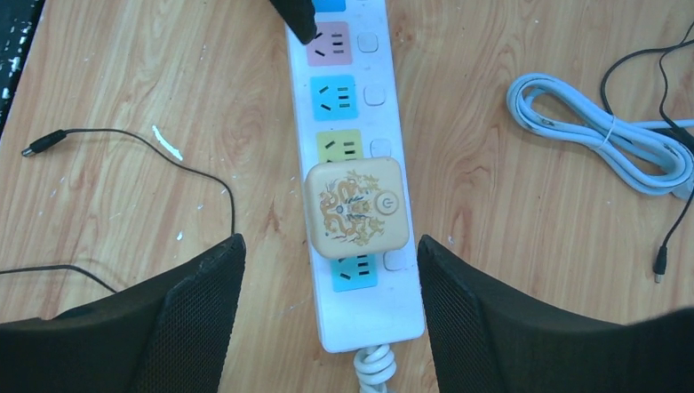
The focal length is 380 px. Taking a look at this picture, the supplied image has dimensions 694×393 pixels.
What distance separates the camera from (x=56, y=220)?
10.86 inches

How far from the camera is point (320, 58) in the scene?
11.23 inches

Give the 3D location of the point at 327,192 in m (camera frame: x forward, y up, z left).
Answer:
(0.222, 0.002, 0.011)

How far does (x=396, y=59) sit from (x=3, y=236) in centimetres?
32.8

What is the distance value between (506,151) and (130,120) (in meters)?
0.313

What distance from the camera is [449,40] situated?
338 mm

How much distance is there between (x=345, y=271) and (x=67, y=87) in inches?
9.79

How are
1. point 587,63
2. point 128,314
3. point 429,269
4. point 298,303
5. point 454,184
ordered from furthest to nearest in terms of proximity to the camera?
point 587,63, point 454,184, point 298,303, point 429,269, point 128,314

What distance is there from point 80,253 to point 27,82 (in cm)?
13.2

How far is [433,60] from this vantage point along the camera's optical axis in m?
0.334

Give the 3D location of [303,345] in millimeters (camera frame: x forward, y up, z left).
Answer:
(302, -117, 34)

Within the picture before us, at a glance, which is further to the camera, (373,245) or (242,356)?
(242,356)

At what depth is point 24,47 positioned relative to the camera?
279mm

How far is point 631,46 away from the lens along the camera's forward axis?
371mm

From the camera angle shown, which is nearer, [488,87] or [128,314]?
[128,314]

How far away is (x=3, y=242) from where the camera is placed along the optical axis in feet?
0.884

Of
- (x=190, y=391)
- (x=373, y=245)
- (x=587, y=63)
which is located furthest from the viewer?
(x=587, y=63)

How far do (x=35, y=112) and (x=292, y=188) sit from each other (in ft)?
0.644

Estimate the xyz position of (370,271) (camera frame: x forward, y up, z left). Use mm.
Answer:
(283, -55, -17)

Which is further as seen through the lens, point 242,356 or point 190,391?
point 242,356

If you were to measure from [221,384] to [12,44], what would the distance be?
0.296 metres

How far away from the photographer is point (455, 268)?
107 millimetres

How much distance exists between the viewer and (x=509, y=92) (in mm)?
328
